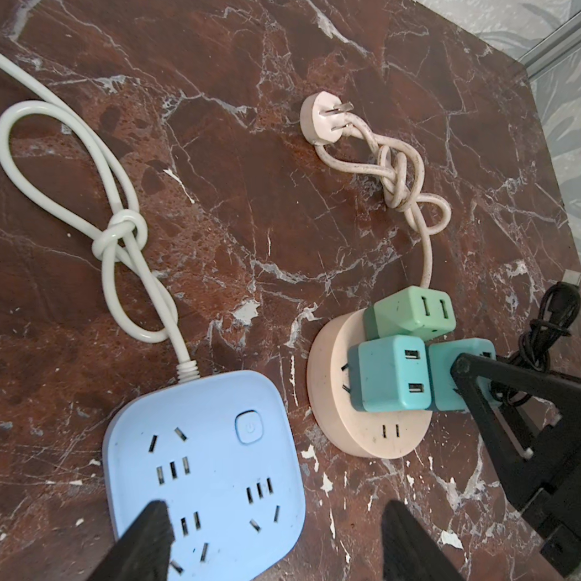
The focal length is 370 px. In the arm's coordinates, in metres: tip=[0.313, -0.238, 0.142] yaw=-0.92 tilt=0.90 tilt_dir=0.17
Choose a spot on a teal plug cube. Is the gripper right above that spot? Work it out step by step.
Teal plug cube: pixel (389, 362)
Spot straight below the gripper: (167, 484)
Offset right in the image ≈ 0.114 m
Offset up in the image ≈ 0.058 m
Image right, in the arm's axes = (cos(yaw), sin(yaw)) = (cos(-0.92), sin(-0.92)) = (0.606, -0.796)
Image up, in the arm's axes = (-sin(yaw), cos(yaw)) = (0.796, 0.606)
Move = offset right · image right + offset up · image up = 0.114 · (0.606, -0.796) + 0.058 · (0.796, 0.606) = (0.115, -0.056) m
New position = tip + move = (0.313, -0.238) + (0.115, -0.056) = (0.428, -0.294) m
Distance to move = √(0.115² + (-0.056)²) = 0.128 m
Lined up (within 0.02 m)? 0.128 ≥ 0.02, so no
